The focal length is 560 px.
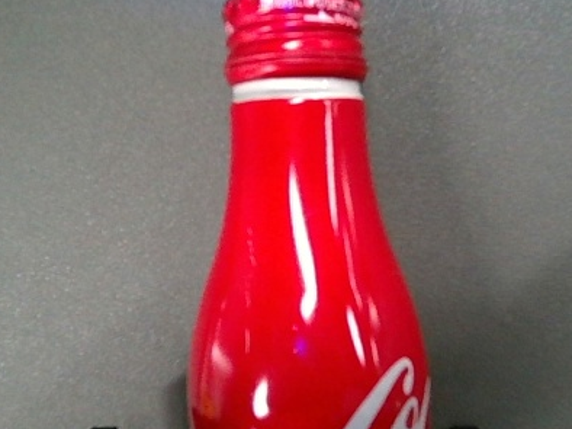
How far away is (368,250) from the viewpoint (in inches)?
4.07

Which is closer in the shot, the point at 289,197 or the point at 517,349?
the point at 289,197

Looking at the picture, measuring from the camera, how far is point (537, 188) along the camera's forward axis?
0.436 ft

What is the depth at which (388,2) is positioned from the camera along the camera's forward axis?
13.5 cm

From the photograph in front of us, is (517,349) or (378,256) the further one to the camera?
(517,349)

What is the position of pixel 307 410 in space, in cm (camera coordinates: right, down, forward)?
(0.4, 3.4, 9.6)

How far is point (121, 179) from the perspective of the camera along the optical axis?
15.3 cm

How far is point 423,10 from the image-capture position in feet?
0.439

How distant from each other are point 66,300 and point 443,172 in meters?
0.109

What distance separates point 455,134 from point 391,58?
24 millimetres

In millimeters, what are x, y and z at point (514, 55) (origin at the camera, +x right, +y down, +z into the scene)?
(54, -37, 131)

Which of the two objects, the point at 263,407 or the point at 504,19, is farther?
the point at 504,19

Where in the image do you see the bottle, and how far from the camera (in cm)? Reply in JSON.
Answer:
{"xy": [308, 375], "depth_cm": 9.6}

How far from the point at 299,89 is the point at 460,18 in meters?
0.055

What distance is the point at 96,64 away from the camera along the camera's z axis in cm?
15.1

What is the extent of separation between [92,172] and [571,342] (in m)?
0.133

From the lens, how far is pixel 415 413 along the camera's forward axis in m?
0.105

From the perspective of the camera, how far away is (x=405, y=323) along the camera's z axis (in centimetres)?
10.6
